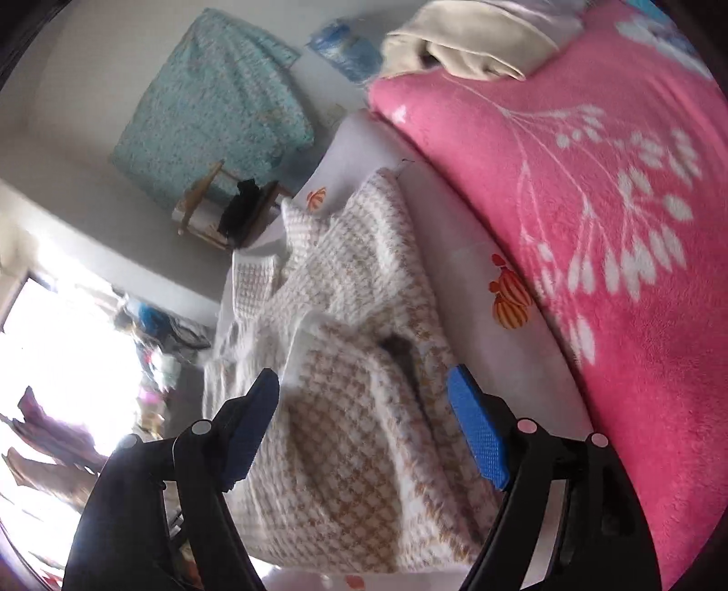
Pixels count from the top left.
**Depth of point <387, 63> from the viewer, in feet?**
1.2 ft

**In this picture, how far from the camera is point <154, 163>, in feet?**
4.4 ft

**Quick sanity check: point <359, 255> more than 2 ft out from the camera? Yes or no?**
no

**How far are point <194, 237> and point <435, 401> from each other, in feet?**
6.4 ft

